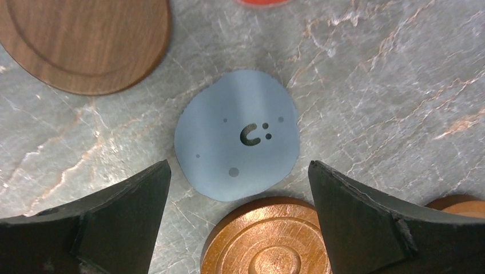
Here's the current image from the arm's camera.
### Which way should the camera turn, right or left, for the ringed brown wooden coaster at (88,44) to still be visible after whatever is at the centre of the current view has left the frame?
left

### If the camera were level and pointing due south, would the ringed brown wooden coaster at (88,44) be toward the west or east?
east

